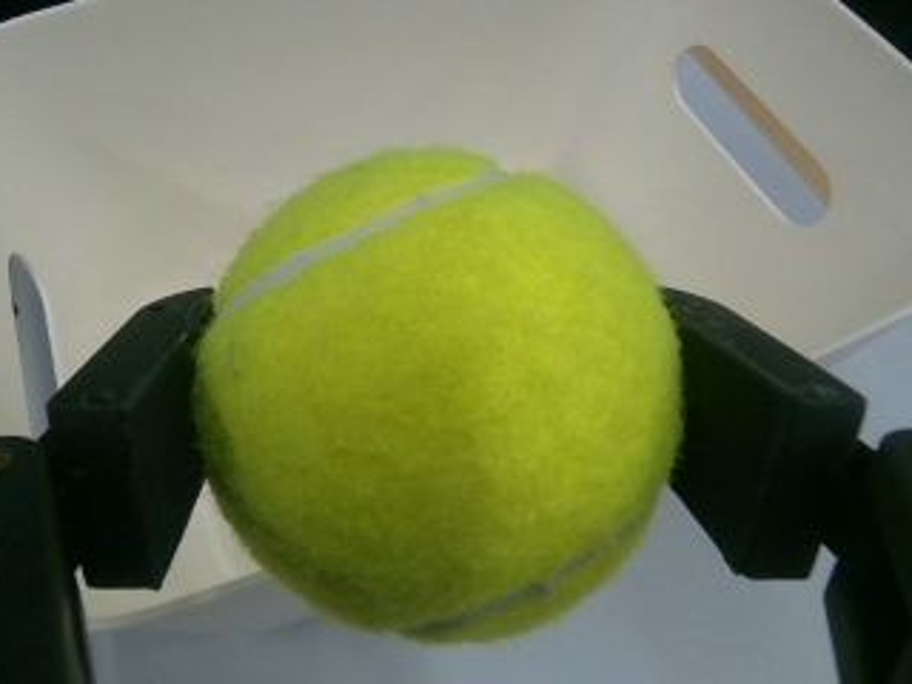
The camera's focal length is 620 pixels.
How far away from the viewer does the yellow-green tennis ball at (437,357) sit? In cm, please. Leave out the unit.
6.9
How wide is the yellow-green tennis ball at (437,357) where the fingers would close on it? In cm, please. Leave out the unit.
6.4
